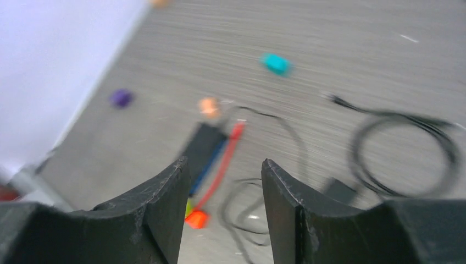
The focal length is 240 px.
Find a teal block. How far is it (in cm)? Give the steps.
Pixel: (277, 64)
Endpoints: (262, 58), (288, 70)
Size in pixels = sqrt((288 - 262)^2 + (70 - 58)^2) = 29 px
Real size: about 6.0 cm
Depth = focal length * real size / size in pixels = 240 * 6.0 / 29 = 49.7 cm
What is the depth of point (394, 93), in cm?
39.9
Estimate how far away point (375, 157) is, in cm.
37.5
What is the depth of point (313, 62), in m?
0.476
